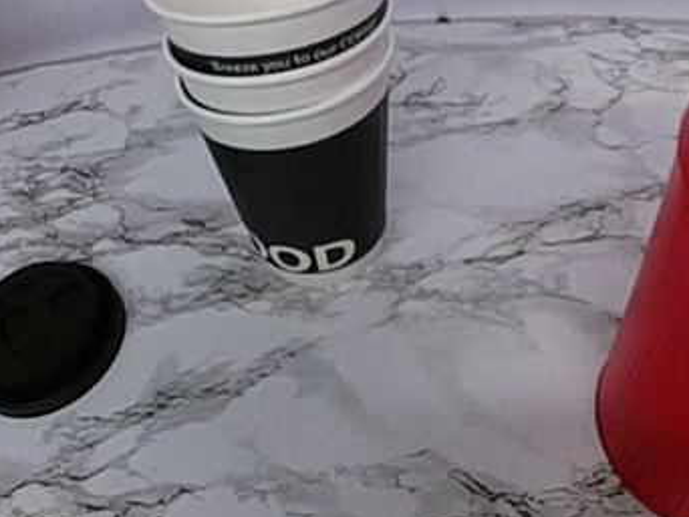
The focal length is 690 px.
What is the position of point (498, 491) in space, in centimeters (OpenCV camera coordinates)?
(5.9, 8.8, 25.0)

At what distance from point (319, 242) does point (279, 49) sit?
100 mm

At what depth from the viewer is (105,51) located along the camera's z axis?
0.543 meters

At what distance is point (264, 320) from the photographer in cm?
31.8

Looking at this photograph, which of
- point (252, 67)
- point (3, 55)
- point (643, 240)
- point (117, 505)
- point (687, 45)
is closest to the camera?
point (252, 67)

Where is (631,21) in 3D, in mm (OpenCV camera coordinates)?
(209, -175, 461)

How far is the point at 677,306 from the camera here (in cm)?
18.1

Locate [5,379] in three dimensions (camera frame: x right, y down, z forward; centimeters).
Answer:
(-15.7, 5.4, 29.1)

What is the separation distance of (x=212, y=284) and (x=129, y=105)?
185 mm

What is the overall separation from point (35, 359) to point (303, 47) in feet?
0.616

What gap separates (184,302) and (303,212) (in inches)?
3.49

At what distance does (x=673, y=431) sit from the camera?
20.4 cm

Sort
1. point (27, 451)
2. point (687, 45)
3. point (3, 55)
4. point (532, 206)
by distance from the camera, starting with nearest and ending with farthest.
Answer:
point (27, 451), point (532, 206), point (687, 45), point (3, 55)

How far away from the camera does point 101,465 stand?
27.5 centimetres

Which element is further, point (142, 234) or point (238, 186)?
point (142, 234)

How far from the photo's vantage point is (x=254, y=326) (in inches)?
12.47

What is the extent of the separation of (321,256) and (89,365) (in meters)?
0.117

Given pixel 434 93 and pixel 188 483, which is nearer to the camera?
pixel 188 483

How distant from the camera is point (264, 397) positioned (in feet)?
0.954

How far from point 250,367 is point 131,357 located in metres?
0.059

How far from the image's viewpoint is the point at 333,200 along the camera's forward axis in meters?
0.280

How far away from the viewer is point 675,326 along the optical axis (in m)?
0.185

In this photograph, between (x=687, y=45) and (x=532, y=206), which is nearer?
(x=532, y=206)
